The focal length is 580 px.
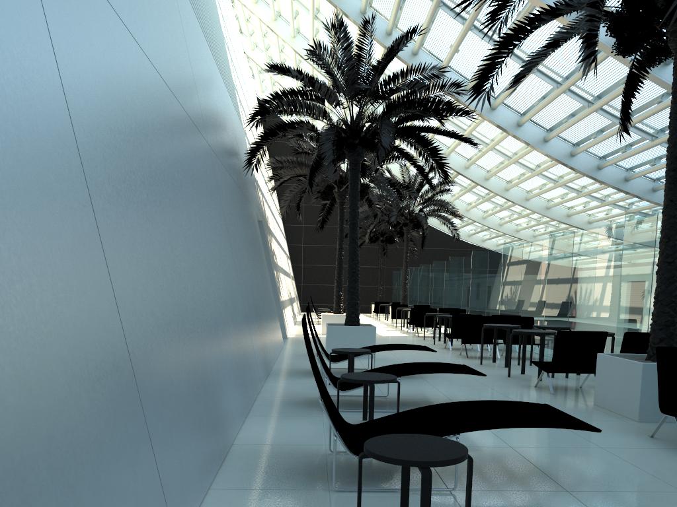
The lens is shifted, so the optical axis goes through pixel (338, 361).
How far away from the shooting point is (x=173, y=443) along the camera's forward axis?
128 inches

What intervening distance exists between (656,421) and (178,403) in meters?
5.21

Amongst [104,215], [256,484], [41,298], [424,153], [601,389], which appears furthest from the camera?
[424,153]

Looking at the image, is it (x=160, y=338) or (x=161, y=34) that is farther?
(x=161, y=34)

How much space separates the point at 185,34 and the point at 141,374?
6.28m

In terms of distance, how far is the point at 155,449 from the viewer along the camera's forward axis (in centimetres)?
292

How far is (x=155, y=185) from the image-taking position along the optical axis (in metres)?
4.09

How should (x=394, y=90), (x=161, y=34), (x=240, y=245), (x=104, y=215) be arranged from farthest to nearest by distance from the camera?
1. (x=394, y=90)
2. (x=240, y=245)
3. (x=161, y=34)
4. (x=104, y=215)

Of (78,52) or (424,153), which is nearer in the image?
(78,52)

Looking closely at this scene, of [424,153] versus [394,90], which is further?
[424,153]

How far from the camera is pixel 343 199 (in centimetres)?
1754

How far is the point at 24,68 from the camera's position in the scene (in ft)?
7.47

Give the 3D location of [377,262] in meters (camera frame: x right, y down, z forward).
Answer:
(2.45, -6.24, 36.55)

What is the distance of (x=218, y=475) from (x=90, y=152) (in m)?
2.29

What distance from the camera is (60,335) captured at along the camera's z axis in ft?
6.95

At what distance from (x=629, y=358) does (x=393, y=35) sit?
14194 mm

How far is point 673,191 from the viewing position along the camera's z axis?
21.3ft

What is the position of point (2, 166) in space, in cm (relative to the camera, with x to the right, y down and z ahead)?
(-113, -66, 194)

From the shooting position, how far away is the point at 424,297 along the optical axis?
84.9 ft

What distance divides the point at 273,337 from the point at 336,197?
776 centimetres

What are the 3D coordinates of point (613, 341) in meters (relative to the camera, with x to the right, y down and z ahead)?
(4.52, -0.31, 9.46)

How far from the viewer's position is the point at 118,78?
3.66 meters

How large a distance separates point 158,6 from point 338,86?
5.71m
